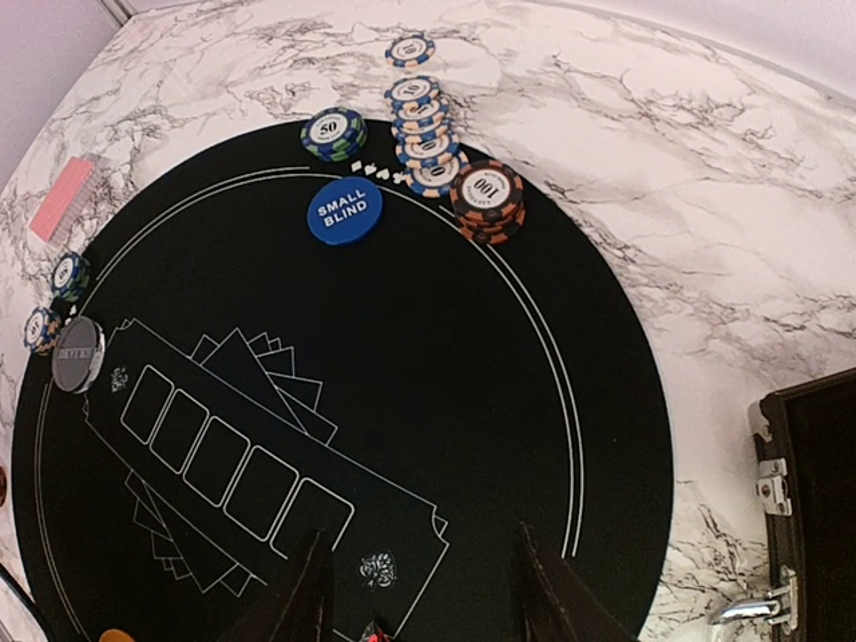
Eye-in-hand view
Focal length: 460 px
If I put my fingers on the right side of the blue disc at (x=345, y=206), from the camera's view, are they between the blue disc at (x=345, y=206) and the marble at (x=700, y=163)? yes
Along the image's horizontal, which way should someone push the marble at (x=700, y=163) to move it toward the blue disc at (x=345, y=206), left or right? left
